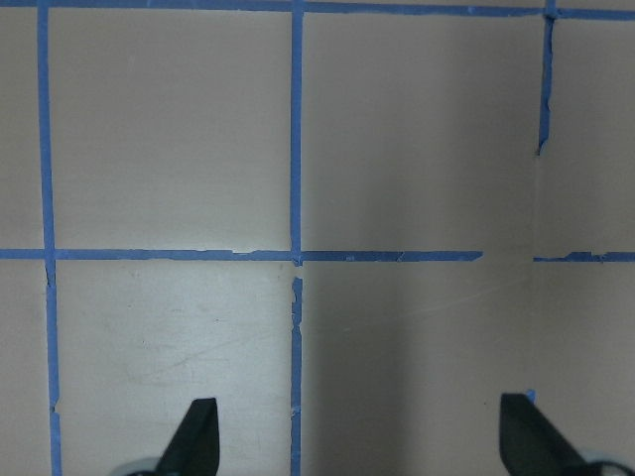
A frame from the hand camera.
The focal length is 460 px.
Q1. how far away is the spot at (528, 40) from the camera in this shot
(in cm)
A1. About 44.5 cm.

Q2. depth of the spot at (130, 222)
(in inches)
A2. About 17.6 in.

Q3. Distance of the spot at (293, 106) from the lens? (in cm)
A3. About 44.3 cm.

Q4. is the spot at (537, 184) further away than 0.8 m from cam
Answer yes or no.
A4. No.

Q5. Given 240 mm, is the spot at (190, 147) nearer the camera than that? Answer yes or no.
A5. No.

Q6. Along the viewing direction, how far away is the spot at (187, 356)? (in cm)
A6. About 45.9 cm.

